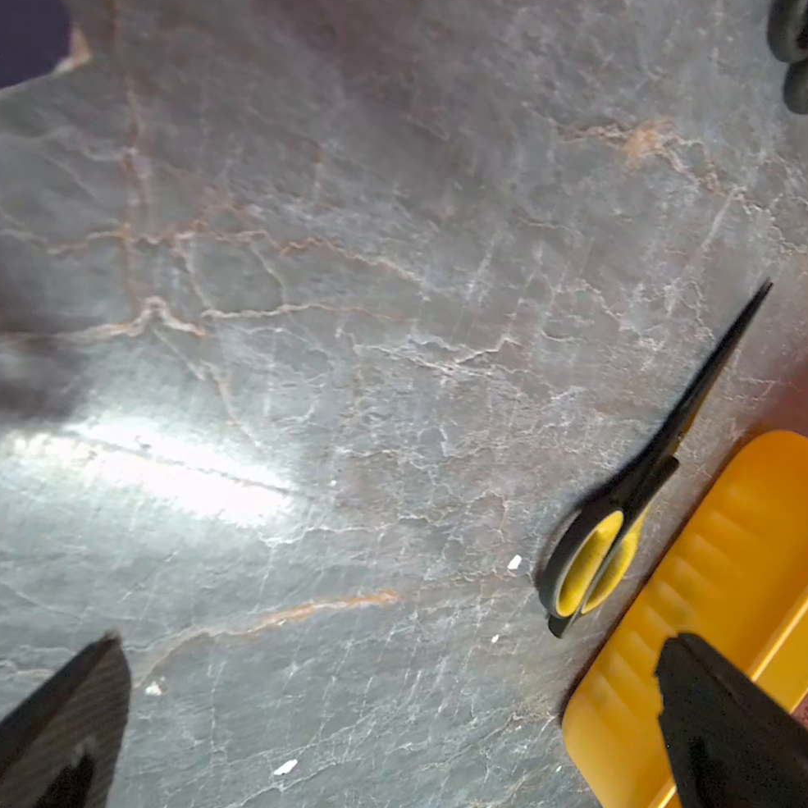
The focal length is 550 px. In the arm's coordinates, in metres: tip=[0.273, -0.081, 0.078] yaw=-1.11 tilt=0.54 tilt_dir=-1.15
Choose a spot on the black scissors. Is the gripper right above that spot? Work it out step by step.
Black scissors: pixel (592, 554)
Where the gripper would land: (261, 447)
Error right in the image ~ 0.138 m
Error up in the image ~ -0.103 m
Image right, in the arm's axes = (cos(yaw), sin(yaw)) = (cos(-1.11), sin(-1.11)) = (0.445, -0.896)
Image up, in the arm's axes = (-sin(yaw), cos(yaw)) = (0.896, 0.445)
Move = error right * image right + error up * image up = 0.138 * (0.445, -0.896) + (-0.103) * (0.896, 0.445) = (-0.031, -0.169) m
New position = tip + move = (0.273, -0.081) + (-0.031, -0.169) = (0.242, -0.250) m
Distance to move = sqrt((-0.031)**2 + (-0.169)**2) = 0.172 m
Lined up (within 0.02 m)? 0.172 >= 0.02, so no
